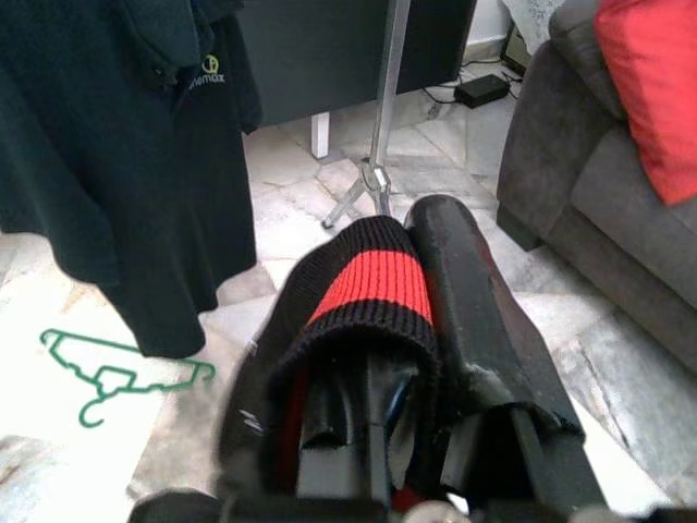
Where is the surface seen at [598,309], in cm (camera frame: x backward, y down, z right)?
(-102.8, 12.7, 58.4)

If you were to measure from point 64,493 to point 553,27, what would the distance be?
1.199m

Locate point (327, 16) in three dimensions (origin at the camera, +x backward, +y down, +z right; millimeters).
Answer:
(-921, -500, -45)

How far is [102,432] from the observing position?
2.638 feet

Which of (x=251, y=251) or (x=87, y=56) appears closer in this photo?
(x=87, y=56)

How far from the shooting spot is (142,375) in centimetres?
87.7

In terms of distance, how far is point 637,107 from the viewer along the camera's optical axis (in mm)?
687

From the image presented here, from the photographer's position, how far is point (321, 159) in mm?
1351

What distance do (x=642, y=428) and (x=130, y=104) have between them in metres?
1.016

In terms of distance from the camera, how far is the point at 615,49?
26.62 inches

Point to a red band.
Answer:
(365, 288)

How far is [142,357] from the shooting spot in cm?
90.1

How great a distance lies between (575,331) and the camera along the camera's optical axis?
3.238 ft

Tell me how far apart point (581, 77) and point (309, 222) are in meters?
0.687

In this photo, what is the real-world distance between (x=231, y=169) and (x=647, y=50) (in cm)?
64.3

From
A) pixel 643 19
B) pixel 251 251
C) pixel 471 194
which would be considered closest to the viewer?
pixel 643 19

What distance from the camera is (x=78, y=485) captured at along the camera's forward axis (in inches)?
29.47

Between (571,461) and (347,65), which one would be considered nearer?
(571,461)
